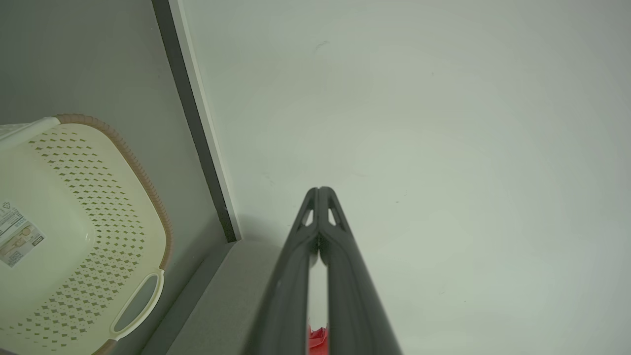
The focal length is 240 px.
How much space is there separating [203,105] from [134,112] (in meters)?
0.157

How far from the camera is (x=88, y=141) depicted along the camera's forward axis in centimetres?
31.4

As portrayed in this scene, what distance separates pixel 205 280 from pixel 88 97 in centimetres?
47.0

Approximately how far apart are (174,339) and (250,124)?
0.521m

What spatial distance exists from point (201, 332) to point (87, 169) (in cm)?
40.3

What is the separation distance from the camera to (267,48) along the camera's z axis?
496 mm

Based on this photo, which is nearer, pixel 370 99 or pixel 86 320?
pixel 86 320

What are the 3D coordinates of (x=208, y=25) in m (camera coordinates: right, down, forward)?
(-0.223, -0.337, 0.483)

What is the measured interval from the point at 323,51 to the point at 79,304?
0.601 m

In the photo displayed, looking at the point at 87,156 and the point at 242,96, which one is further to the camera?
the point at 242,96

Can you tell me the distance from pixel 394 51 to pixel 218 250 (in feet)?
2.163

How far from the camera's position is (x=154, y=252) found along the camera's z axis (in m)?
0.417

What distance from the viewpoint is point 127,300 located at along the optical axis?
36.2 centimetres

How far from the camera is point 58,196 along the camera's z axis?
37.8 centimetres

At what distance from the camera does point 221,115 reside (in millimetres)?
598

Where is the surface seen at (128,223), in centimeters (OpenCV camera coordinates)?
(-33.9, 6.4, 42.4)

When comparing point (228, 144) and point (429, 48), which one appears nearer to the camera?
point (429, 48)

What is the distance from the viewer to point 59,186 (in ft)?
1.216

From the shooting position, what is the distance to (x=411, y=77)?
1.489ft

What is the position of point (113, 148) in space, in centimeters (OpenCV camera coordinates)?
(-28.1, -5.5, 32.3)

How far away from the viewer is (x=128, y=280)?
384mm
